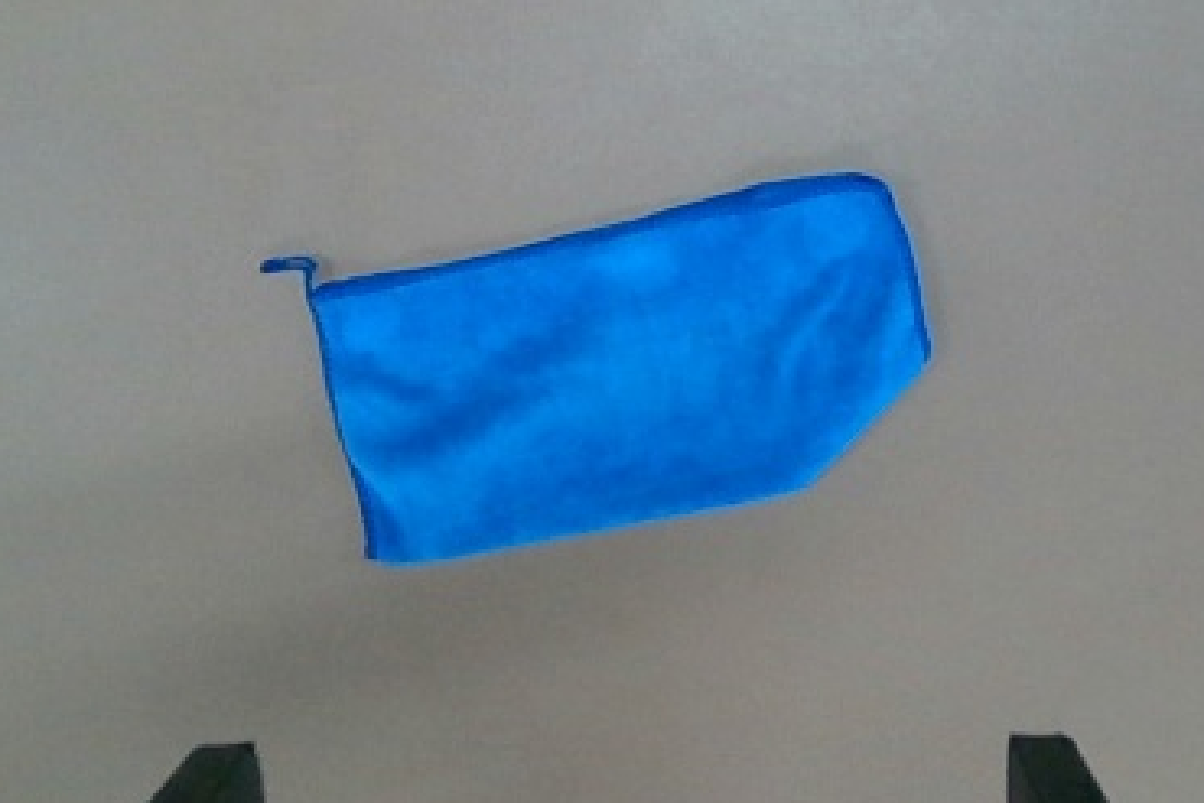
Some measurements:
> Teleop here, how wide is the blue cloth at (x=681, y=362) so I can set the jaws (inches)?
about 5.8 in
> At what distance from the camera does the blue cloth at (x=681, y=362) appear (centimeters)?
about 62.5 cm
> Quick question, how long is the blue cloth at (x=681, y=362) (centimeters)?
about 29.4 cm
